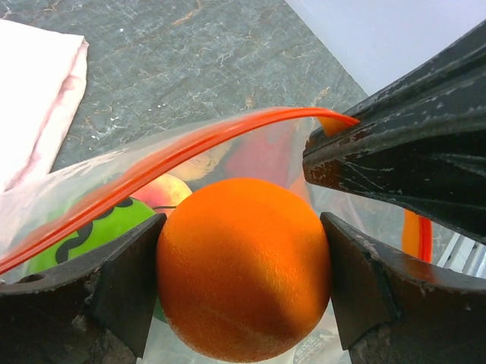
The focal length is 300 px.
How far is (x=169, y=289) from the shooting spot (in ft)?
0.346

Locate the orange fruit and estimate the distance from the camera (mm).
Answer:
(243, 269), 100 mm

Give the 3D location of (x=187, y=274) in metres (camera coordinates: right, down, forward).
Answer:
(-0.021, 0.032, 0.102)

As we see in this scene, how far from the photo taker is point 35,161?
27.5cm

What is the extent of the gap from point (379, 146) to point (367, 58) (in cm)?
59.8

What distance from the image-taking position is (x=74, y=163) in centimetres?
30.0

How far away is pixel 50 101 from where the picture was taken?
29.3 centimetres

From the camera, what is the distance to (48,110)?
292mm

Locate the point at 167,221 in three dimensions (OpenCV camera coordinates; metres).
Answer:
(-0.032, 0.016, 0.119)

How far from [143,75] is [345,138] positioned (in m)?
0.366

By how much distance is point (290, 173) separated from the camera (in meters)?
0.415

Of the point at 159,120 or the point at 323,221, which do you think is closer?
the point at 323,221

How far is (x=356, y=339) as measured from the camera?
10.0 cm

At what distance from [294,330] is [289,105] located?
16.36 inches

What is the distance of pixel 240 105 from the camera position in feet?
1.412

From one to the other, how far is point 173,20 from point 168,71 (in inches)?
4.29

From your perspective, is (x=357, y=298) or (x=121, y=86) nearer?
(x=357, y=298)

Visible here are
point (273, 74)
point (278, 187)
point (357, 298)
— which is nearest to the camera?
point (357, 298)
